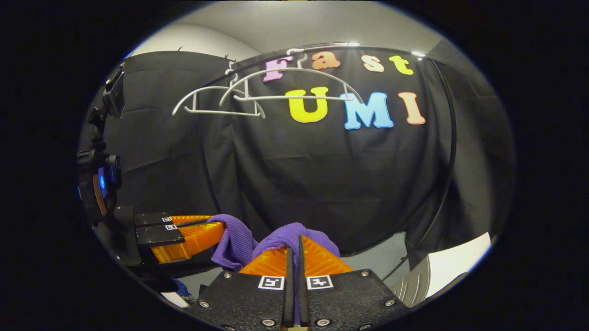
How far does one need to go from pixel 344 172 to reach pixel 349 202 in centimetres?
24.5

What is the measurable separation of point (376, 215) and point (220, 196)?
3.821 feet

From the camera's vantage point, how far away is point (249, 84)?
101.8 cm

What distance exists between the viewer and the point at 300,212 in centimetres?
108.4

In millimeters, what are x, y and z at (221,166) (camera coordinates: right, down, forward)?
(-547, -25, 994)

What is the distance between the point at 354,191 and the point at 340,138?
1.383 feet

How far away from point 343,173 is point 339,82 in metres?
0.74

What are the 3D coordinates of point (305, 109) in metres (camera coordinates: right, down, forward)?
(0.073, -0.480, 0.959)

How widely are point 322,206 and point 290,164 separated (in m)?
0.41

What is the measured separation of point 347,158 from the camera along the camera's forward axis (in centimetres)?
92.5

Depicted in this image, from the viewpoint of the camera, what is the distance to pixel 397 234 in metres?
1.01

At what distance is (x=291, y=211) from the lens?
3.618 ft

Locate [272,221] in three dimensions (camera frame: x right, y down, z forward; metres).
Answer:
(-0.194, 0.503, 1.171)

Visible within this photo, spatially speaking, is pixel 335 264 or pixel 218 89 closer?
pixel 335 264

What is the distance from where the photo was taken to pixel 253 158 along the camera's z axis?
1.12 metres

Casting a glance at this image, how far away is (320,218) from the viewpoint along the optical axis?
105.3 centimetres

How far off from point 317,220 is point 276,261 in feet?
3.45

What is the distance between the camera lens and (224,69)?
37.44 inches

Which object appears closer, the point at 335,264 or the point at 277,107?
the point at 335,264

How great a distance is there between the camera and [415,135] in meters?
0.74
